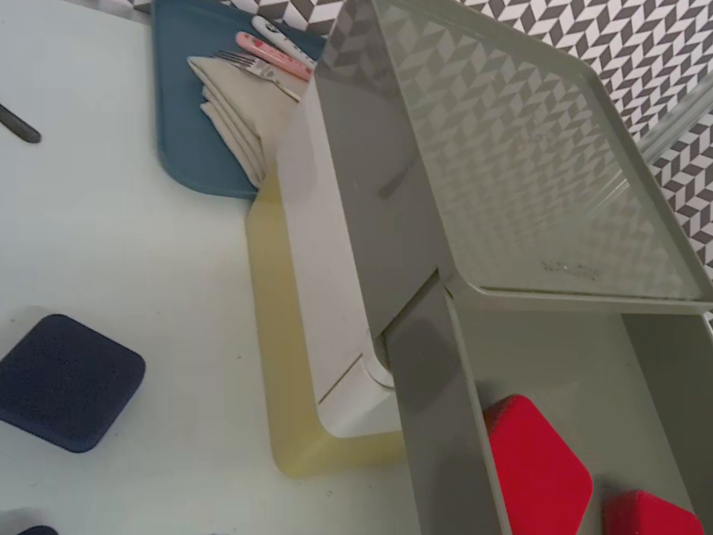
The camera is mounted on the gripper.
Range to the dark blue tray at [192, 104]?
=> About 0.464 metres.
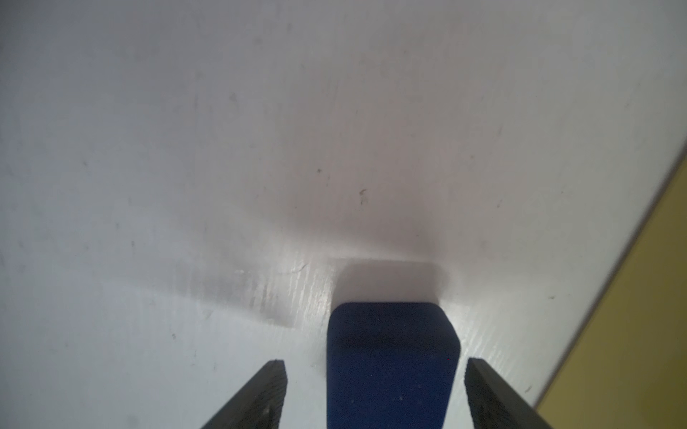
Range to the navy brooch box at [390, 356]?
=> About 0.085 metres.
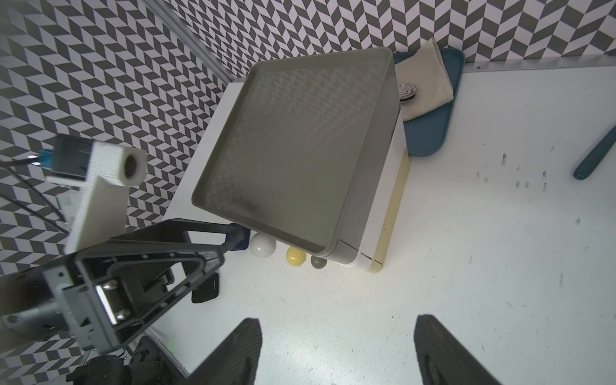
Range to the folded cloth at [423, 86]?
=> About 0.407 metres.
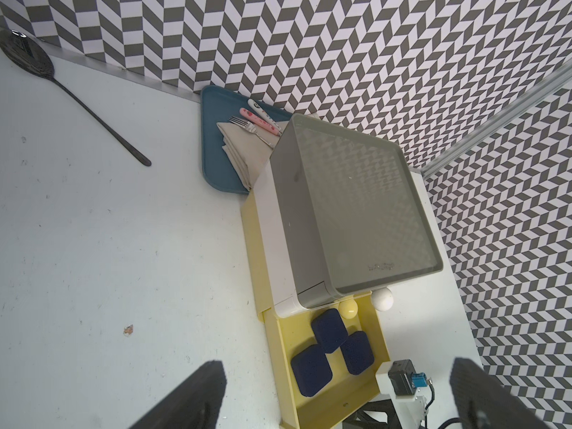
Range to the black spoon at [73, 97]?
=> About 0.406 metres.
